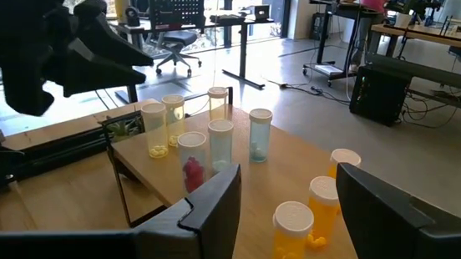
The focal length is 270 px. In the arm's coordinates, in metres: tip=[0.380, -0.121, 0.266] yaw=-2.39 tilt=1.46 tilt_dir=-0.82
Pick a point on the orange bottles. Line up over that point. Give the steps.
Orange bottles: pixel (325, 208)
Going straight down, the gripper lands: below the image
Error right in the image: about 0.037 m
Error up in the image: about 0.063 m
Image right, in the arm's axes = (cos(yaw), sin(yaw)) = (cos(-2.39), sin(-2.39)) = (-0.731, -0.683)
Image up, in the arm's axes = (-sin(yaw), cos(yaw)) = (0.683, -0.731)
Move = error right * image right + error up * image up = 0.037 * (-0.731, -0.683) + 0.063 * (0.683, -0.731) = (0.016, -0.071) m
Target = tip + move = (0.380, -0.121) + (0.016, -0.071) = (0.396, -0.192) m
Length of the move = sqrt(0.016^2 + (-0.071)^2) = 0.073 m
Lined up to begin with (within 0.02 m)? 0.073 >= 0.02, so no
